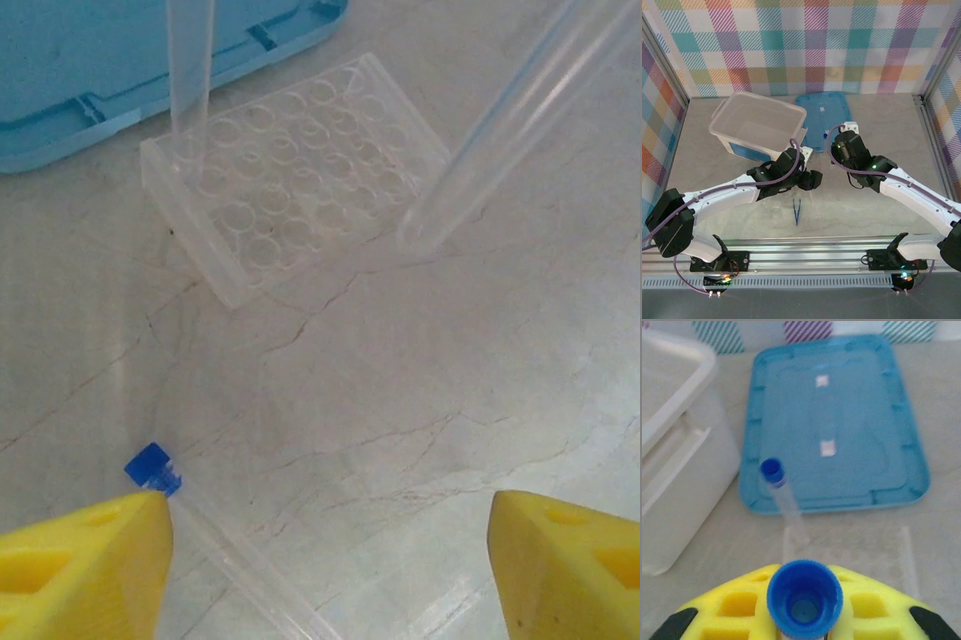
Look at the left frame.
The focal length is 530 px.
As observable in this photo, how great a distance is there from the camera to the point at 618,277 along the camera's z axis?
32.0cm

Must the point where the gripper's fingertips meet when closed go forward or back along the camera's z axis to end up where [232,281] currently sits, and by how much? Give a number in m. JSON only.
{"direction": "forward", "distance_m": 0.123}

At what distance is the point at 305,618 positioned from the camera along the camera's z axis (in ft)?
0.69

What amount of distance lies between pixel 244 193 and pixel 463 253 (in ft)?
0.41

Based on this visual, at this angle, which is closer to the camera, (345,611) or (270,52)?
(345,611)

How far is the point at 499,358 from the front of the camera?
0.906ft

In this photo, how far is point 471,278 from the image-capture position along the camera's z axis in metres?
0.29

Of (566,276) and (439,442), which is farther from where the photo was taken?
(566,276)

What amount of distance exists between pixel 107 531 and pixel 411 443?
0.19 meters

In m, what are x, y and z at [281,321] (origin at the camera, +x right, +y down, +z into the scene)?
(-0.018, 0.000, 0.248)

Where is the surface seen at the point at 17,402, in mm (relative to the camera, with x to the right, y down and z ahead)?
(-119, 32, 206)

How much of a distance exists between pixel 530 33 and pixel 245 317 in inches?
11.92

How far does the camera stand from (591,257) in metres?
0.32

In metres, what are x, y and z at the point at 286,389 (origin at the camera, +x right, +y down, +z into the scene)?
(-0.015, 0.031, 0.239)

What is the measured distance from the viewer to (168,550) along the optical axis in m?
0.09

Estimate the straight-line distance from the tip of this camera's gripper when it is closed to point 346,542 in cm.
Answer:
14.5

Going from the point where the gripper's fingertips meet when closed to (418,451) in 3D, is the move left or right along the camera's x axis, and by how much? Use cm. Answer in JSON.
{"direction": "right", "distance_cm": 4.5}

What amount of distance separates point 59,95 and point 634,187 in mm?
352

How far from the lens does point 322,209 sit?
0.27 meters

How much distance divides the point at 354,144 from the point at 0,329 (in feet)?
0.65

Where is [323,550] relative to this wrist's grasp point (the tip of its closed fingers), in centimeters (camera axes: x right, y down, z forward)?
(0.0, 6.2, 12.8)

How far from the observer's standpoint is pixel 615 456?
0.28 meters

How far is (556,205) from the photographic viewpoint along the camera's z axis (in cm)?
32.4

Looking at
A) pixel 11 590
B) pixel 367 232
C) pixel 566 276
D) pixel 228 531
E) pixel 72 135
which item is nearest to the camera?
pixel 11 590

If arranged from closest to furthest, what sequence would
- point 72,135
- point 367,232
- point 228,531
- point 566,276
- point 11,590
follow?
point 11,590 → point 228,531 → point 72,135 → point 367,232 → point 566,276

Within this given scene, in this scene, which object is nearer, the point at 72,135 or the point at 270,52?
the point at 72,135
